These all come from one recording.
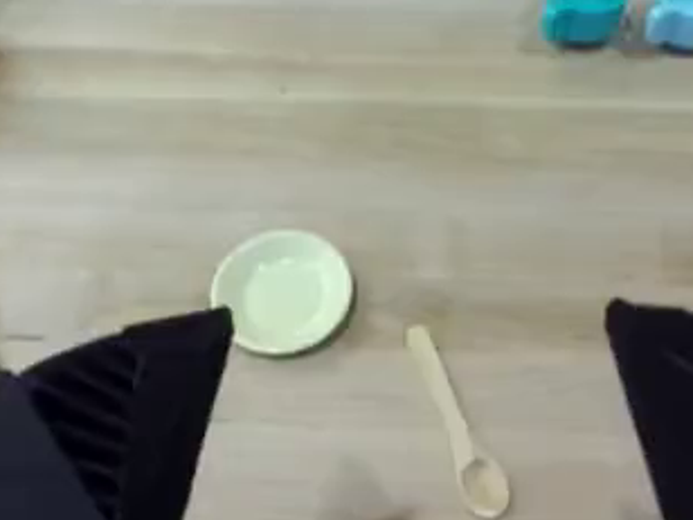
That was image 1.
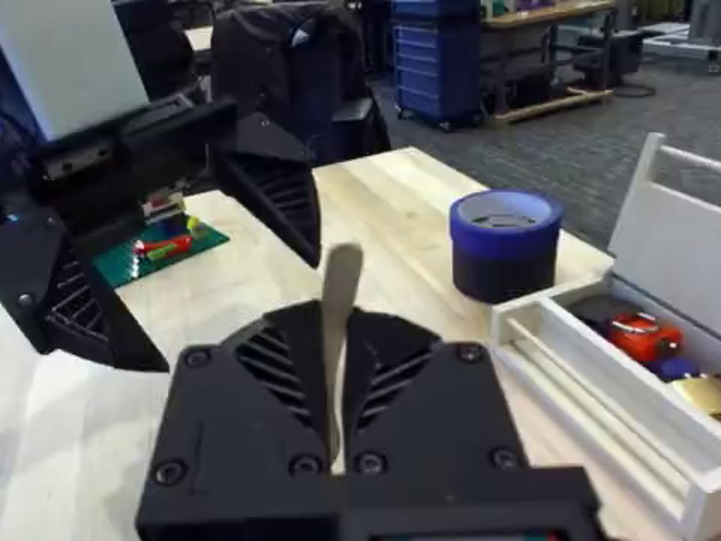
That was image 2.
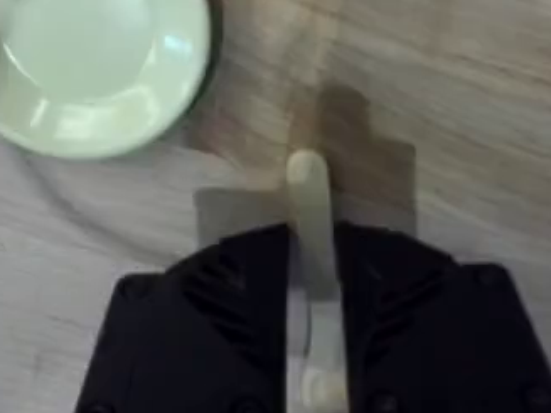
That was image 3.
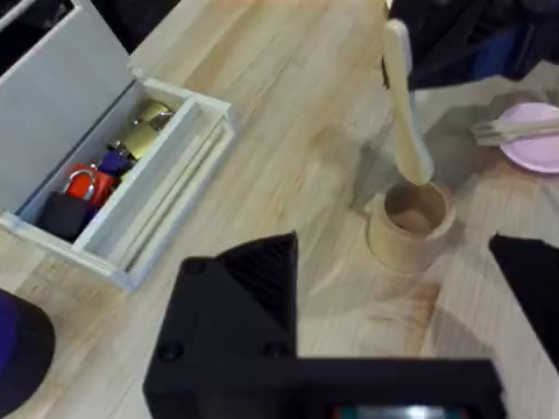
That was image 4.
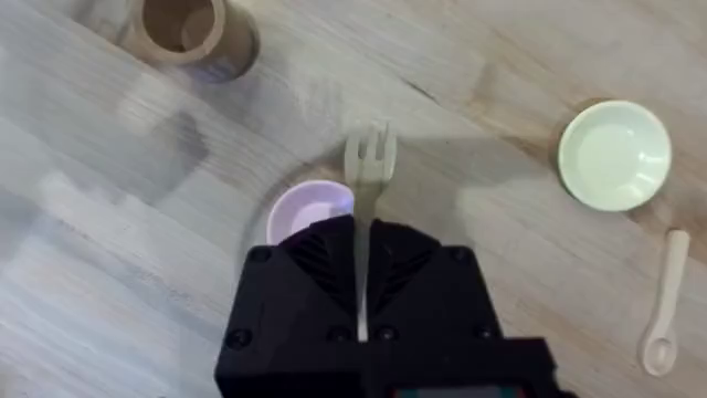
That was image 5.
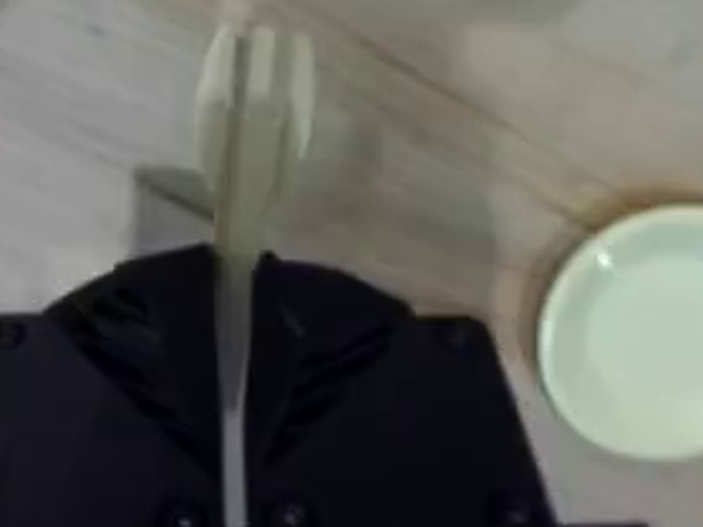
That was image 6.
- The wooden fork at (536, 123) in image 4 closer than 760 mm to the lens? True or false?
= True
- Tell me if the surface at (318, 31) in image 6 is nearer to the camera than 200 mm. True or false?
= False
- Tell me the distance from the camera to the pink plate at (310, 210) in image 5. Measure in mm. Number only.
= 301
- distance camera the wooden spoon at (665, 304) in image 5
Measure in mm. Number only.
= 302
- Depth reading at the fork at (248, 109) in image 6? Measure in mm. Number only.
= 194
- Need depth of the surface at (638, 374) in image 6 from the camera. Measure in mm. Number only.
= 298
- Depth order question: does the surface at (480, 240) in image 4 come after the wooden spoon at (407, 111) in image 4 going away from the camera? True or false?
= True
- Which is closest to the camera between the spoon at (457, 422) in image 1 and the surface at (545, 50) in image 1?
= spoon at (457, 422) in image 1
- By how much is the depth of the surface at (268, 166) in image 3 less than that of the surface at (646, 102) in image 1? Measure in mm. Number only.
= 341
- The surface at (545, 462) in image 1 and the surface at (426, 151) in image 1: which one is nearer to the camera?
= surface at (545, 462) in image 1
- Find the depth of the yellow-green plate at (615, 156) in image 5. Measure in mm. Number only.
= 296
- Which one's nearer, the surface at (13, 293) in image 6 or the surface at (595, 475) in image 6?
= surface at (13, 293) in image 6
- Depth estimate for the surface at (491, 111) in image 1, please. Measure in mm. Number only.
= 542
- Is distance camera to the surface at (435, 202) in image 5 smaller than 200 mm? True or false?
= False
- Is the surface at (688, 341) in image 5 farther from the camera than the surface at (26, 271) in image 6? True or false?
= True
